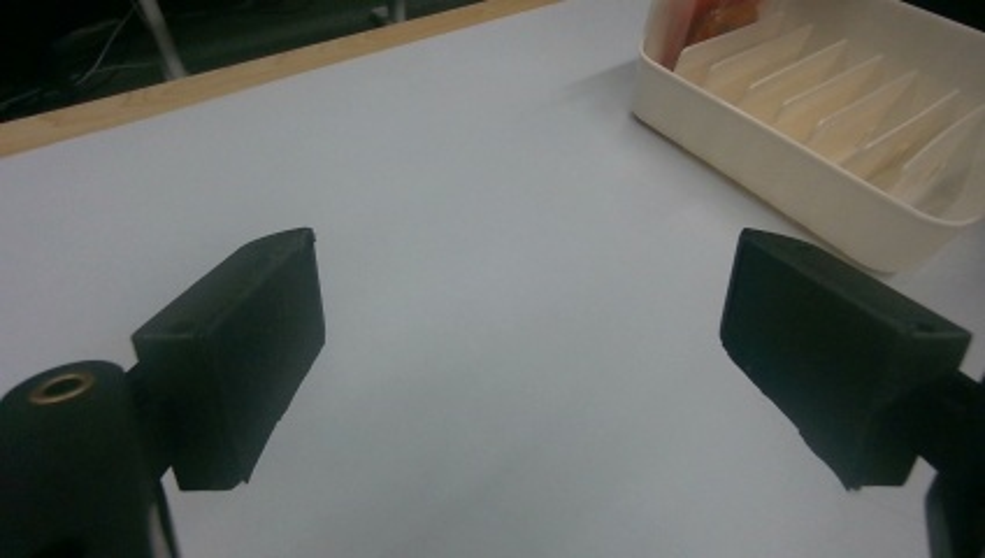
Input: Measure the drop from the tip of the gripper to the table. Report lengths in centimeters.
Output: 13.3
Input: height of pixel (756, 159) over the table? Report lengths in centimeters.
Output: 3.1
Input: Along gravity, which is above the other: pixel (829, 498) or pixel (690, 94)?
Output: pixel (690, 94)
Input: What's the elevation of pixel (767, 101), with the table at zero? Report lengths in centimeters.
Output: 4.7
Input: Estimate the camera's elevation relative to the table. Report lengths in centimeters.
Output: 21.2
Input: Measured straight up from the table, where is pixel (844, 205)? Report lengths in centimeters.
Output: 3.6
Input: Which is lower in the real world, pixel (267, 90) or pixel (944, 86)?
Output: pixel (267, 90)
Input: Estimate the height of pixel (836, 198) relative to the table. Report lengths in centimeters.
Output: 3.8
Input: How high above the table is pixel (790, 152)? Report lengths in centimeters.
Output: 4.8
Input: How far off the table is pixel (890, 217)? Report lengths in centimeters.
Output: 4.5
